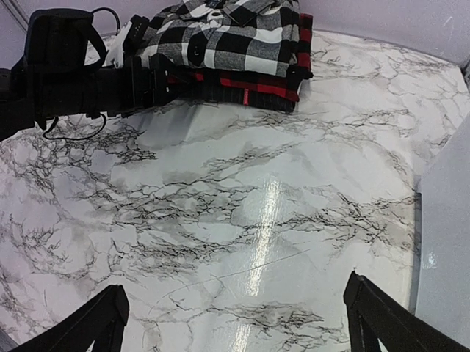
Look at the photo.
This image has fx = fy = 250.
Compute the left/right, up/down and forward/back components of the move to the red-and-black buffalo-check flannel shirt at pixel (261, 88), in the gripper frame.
0.043m to the right; 0.049m up; 0.275m forward.
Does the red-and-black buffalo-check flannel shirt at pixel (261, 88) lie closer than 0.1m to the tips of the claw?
No.
